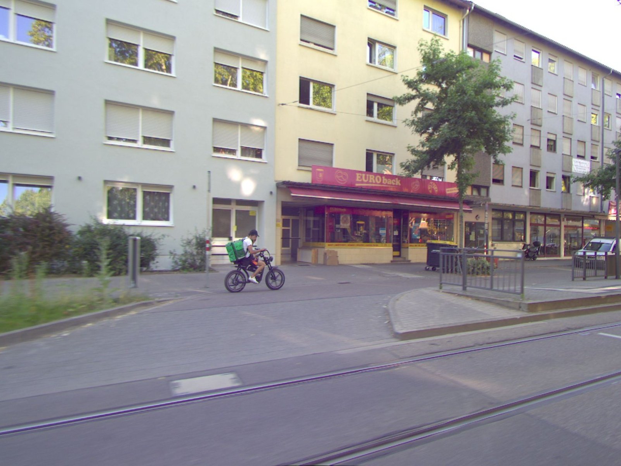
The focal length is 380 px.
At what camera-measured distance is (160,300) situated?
7.65m

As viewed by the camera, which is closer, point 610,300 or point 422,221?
point 610,300

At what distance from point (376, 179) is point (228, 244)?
1120cm

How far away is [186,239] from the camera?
591 inches

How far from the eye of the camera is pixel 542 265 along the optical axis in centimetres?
2043

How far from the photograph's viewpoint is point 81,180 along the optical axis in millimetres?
13655

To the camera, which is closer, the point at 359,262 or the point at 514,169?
the point at 359,262

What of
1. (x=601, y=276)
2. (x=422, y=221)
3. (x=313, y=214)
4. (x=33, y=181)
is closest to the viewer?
(x=601, y=276)

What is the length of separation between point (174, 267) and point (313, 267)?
212 inches

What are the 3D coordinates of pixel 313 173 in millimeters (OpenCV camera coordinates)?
(167, -2618, 17436)

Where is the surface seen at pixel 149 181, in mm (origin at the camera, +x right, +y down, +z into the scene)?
(-6201, -1917, 14909)

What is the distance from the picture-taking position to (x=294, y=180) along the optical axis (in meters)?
16.6

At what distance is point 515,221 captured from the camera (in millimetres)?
26308

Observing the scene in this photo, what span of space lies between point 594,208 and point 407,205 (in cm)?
1743

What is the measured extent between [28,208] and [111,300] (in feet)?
29.3

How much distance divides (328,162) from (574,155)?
2246 centimetres

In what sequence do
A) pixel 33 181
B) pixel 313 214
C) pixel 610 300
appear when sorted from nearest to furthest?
pixel 610 300, pixel 33 181, pixel 313 214

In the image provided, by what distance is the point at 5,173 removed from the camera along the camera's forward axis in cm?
1282

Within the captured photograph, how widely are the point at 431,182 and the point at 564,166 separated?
48.9 feet

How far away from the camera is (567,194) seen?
28.8 meters

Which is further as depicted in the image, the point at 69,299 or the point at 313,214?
the point at 313,214

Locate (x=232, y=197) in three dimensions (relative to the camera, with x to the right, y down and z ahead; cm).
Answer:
(-346, -151, 1710)

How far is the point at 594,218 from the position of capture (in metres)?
31.4
